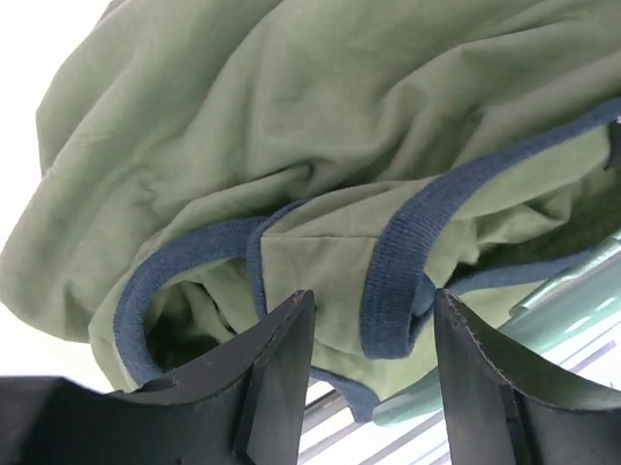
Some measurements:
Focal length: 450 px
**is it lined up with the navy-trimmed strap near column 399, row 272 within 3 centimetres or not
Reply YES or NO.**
YES

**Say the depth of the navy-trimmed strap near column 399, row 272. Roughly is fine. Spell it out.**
fourteen centimetres

